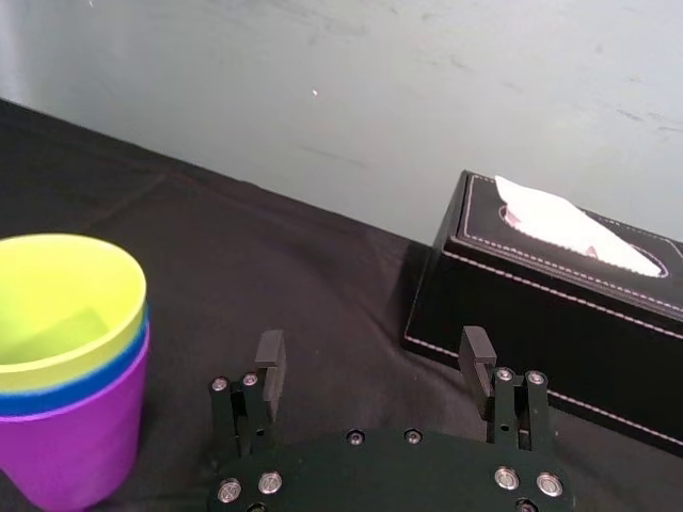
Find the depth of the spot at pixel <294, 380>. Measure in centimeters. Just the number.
25.3
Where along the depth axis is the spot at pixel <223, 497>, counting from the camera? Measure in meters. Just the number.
0.110
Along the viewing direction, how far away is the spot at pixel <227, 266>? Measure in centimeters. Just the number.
32.6
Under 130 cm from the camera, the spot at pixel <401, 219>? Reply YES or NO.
YES.
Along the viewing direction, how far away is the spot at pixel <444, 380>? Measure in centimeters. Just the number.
27.9
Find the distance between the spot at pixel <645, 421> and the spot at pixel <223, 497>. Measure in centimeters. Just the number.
27.7
